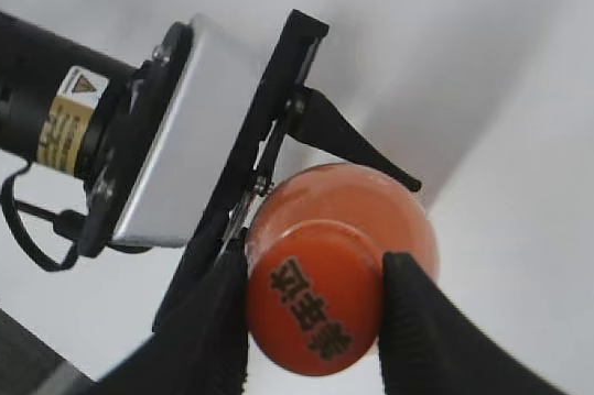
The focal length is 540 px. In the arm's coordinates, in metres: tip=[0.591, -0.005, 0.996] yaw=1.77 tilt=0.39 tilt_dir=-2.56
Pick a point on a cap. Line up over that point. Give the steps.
Cap: pixel (314, 311)
Where the gripper would land: (316, 295)
Gap right in the image ≈ 0.002 m
Gap up in the image ≈ 0.001 m
Image right, in the arm's axes = (cos(yaw), sin(yaw)) = (cos(1.77), sin(1.77)) = (-0.198, 0.980)
Image up, in the arm's axes = (-sin(yaw), cos(yaw)) = (-0.980, -0.198)
Move = gap right × image right + gap up × image up = 0.002 × (-0.198, 0.980) + 0.001 × (-0.980, -0.198) = (-0.001, 0.002) m
Goal = tip + move = (0.591, -0.005) + (-0.001, 0.002) = (0.590, -0.003) m
Distance to move = √((-0.001)² + 0.002²) = 0.002 m
Already lined up (within 0.02 m)? 0.002 < 0.02, so yes
